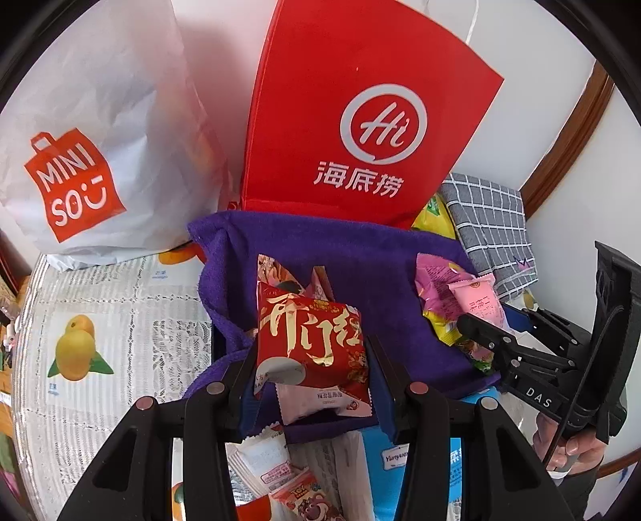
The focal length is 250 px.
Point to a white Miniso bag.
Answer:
(100, 140)

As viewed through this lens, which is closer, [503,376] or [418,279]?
[503,376]

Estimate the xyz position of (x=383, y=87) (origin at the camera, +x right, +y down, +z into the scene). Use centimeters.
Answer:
(5.4, -15.3, 14.8)

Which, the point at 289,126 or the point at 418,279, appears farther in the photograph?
the point at 418,279

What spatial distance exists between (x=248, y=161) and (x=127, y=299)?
0.171 meters

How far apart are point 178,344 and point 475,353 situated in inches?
11.62

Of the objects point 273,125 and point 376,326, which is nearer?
point 273,125

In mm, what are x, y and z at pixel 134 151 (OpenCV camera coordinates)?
(-121, -85, 115)

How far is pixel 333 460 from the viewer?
160mm

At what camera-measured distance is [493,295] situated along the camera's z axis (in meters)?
0.172

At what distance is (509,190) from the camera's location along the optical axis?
404 millimetres

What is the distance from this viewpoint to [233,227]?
8.81 inches

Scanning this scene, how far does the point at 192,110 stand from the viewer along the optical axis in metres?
0.150

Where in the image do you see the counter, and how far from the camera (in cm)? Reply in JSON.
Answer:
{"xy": [120, 305], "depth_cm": 17.8}

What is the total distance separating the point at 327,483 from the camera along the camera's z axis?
0.147 m

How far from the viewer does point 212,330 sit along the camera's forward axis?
16.4 cm

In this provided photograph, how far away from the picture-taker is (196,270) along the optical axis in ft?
0.728

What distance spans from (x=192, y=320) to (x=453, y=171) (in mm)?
472

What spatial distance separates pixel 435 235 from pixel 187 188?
1.017 feet
